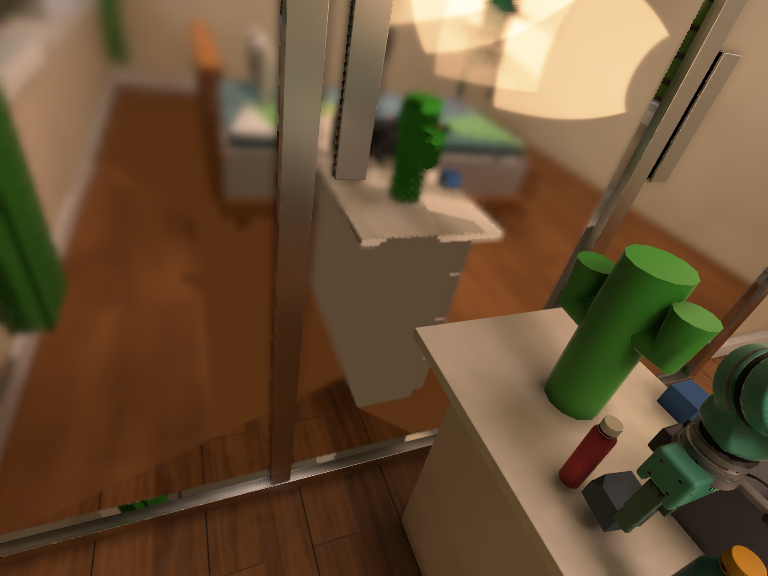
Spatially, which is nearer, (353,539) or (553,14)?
(553,14)

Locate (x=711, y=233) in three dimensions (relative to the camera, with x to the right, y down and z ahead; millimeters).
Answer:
(1057, -176, 1393)

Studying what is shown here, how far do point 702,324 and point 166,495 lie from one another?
1327 millimetres

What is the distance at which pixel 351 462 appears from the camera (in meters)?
1.435

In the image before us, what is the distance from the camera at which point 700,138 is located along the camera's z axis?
3.574 feet

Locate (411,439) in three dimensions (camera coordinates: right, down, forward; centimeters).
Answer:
(9.7, 53.6, 152.6)

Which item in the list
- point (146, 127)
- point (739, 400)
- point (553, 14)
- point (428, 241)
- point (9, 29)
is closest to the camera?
point (739, 400)

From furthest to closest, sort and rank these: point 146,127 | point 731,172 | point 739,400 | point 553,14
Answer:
point 731,172
point 553,14
point 146,127
point 739,400

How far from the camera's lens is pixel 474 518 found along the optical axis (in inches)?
37.68

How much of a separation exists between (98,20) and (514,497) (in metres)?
0.847

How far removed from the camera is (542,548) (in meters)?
0.579

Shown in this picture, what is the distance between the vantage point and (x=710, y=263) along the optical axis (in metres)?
1.515

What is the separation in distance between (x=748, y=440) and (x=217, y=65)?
0.780 meters

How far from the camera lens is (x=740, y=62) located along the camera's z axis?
978mm

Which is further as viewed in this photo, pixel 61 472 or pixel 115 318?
pixel 61 472

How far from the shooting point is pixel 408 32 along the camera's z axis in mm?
684

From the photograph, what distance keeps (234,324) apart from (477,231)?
584 millimetres

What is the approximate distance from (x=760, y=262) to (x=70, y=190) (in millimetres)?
2162

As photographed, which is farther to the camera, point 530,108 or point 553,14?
point 530,108

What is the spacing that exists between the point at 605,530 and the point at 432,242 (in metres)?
0.618

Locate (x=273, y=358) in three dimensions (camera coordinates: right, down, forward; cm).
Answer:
(-26.0, 16.6, 101.6)

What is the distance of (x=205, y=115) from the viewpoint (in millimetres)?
654

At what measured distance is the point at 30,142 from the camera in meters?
0.596
